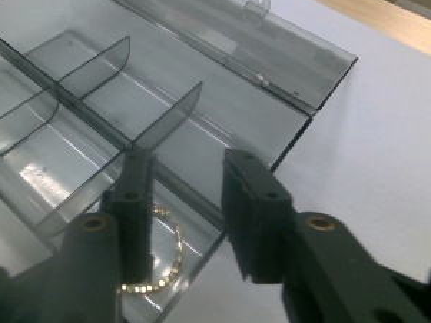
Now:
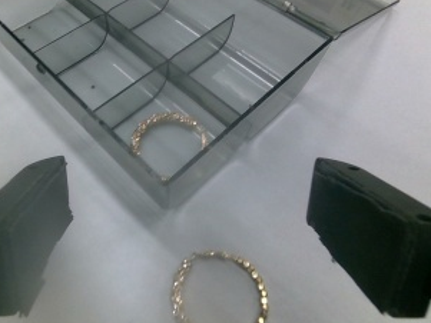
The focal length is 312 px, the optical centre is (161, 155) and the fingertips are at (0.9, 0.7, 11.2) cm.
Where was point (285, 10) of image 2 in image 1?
[259, 84]
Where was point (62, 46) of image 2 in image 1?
[7, 122]
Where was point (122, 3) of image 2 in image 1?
[77, 69]
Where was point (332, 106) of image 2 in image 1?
[311, 177]
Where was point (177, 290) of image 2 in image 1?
out of view
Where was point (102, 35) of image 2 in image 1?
[53, 104]
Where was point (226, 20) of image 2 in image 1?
[194, 88]
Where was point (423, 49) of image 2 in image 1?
[386, 108]
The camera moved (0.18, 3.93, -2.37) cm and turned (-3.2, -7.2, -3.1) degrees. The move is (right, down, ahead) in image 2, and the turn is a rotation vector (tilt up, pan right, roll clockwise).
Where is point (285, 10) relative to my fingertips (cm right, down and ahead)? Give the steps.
Match in image 1: (259, 84)
Lens distortion: small
With the camera's turn undone = (259, 84) rotated by (3.2, 7.2, 3.1) degrees = (310, 68)
Shift in y = 68 - 10 = 58 px
Pixels from centre = 68 - 155 = -87 px
Depth = (focal length · move down - pixels from centre · move ahead) / shift = (312 · 3.93 - (-87) · (-2.37)) / 58 = (1226.16 - 206.19) / 58 = 1019.97 / 58 = 17.6 cm
Right of the camera = (x - centre x) · depth / focal length = (285 - 161) · 17.6 / 312 = 7.0 cm
Down from the camera = (y - centre y) · depth / focal length = (10 - 155) · 17.6 / 312 = -8.2 cm
Offset = (right, down, depth) - fingertips = (7.0, -8.2, 17.6) - (0.9, 0.7, 11.2) = (6.1, -8.9, 6.4) cm
Would closing now pinch that exact spot? no
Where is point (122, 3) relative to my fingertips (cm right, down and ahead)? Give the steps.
Match in image 1: (77, 69)
Lens distortion: small
With the camera's turn undone = (77, 69) rotated by (3.2, 7.2, 3.1) degrees = (122, 49)
Shift in y = 49 - 3 = 46 px
Pixels from centre = 49 - 155 = -106 px
Depth = (focal length · move down - pixels from centre · move ahead) / shift = (312 · 3.93 - (-106) · (-2.37)) / 46 = (1226.16 - 251.22) / 46 = 974.94 / 46 = 21.2 cm
Right of the camera = (x - centre x) · depth / focal length = (122 - 161) · 21.2 / 312 = -2.6 cm
Down from the camera = (y - centre y) · depth / focal length = (3 - 155) · 21.2 / 312 = -10.3 cm
Offset = (right, down, depth) - fingertips = (-2.6, -10.3, 21.2) - (0.9, 0.7, 11.2) = (-3.5, -11.0, 10.0) cm
Would closing now pinch that exact spot? no
